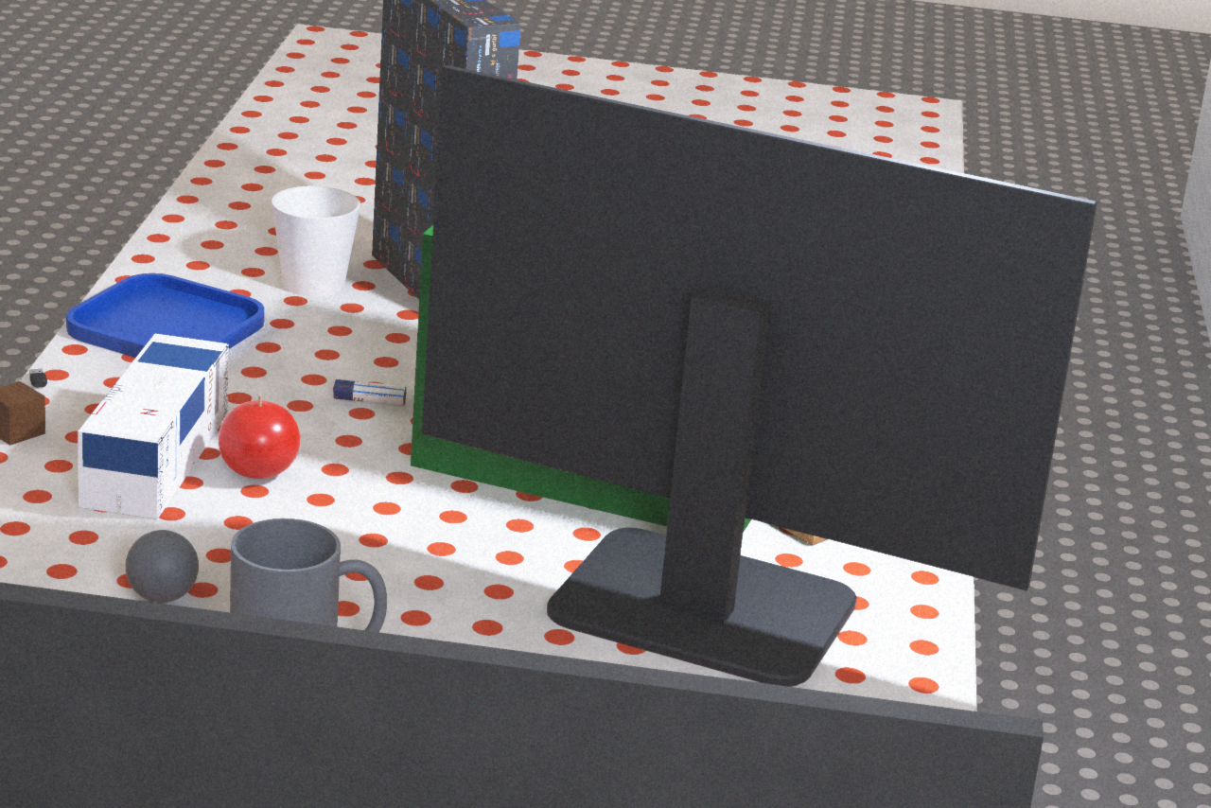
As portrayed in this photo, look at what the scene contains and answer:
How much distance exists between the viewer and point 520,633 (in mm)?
2004

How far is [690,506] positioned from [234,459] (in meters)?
0.422

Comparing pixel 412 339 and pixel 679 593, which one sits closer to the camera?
pixel 679 593

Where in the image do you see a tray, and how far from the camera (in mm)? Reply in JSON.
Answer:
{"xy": [163, 312], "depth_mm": 2484}

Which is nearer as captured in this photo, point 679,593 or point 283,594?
point 283,594

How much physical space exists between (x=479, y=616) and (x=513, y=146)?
0.372 meters

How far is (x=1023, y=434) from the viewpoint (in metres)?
1.892

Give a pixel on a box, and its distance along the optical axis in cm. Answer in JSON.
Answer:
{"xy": [152, 426], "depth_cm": 211.4}

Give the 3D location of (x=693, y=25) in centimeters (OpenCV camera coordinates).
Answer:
(21.8, -93.2, 628.8)

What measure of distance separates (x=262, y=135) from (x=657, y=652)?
1171 millimetres

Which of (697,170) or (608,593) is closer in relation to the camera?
(697,170)

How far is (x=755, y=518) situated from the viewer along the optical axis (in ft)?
6.581

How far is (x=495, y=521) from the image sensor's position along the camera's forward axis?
2.165 metres

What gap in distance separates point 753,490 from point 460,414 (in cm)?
25.3

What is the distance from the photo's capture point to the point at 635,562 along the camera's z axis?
2.101 meters

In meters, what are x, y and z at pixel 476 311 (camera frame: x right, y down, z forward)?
(-0.103, -0.073, 2.030)

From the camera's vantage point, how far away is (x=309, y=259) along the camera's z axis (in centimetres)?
253.0

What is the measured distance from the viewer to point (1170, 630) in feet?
12.423

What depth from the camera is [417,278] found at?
8.410 feet
